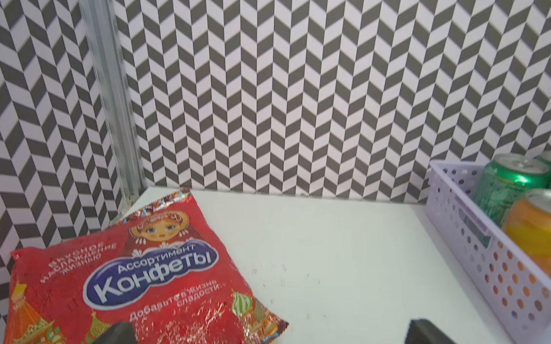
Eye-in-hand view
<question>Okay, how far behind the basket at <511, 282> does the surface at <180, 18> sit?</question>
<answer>Approx. 110 mm.</answer>
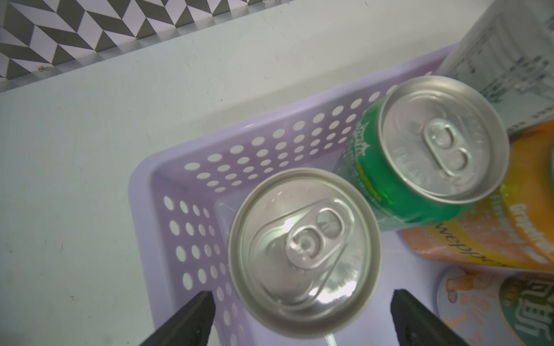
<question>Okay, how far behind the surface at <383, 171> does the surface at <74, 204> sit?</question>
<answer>Approx. 106 mm.</answer>
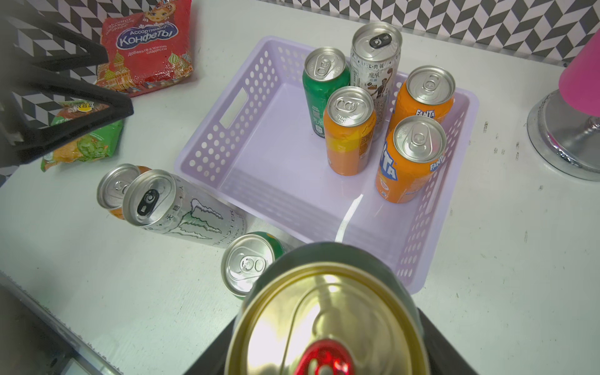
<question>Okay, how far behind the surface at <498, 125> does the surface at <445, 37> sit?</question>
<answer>Approx. 80 mm.</answer>
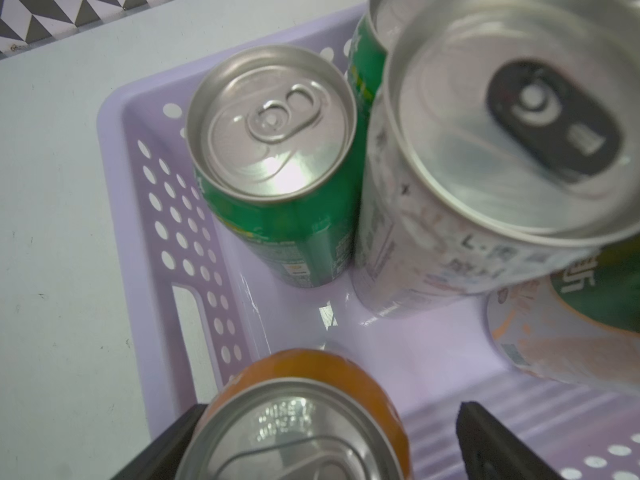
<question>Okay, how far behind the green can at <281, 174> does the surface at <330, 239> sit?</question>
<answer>Approx. 24 mm.</answer>
